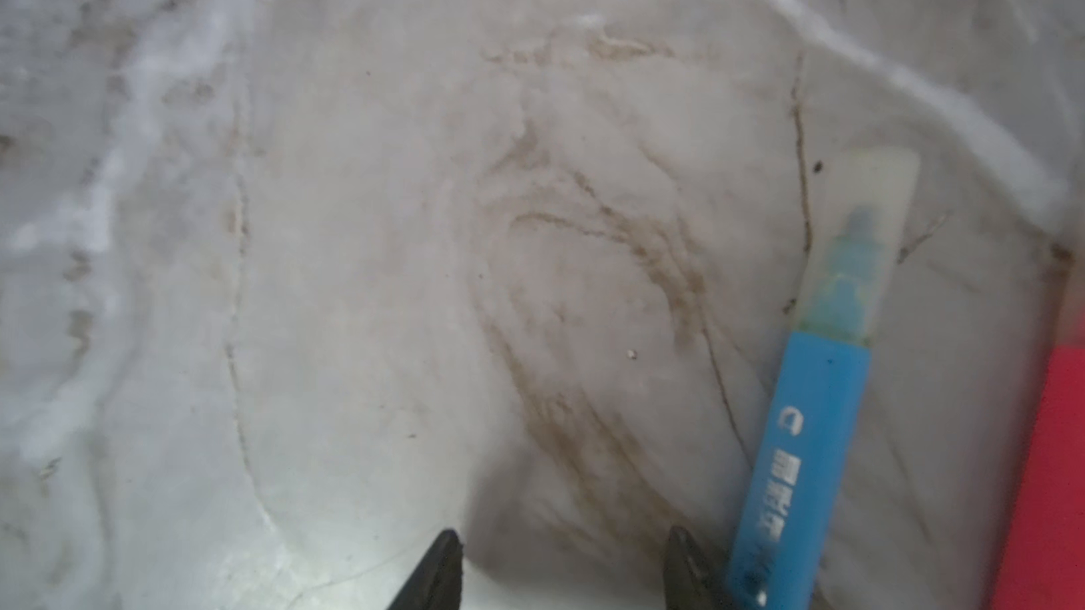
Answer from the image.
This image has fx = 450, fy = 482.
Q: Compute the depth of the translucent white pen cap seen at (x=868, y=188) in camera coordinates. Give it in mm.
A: That's 98 millimetres.
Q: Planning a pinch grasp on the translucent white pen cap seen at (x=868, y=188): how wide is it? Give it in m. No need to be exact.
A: I'd put it at 0.02 metres.
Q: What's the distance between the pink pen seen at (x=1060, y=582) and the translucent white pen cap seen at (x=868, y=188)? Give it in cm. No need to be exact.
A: Looks like 8 centimetres.
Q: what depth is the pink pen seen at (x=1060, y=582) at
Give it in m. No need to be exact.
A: It's 0.08 metres away.
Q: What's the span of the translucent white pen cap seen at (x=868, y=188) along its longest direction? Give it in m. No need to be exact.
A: Around 0.04 metres, longest side.
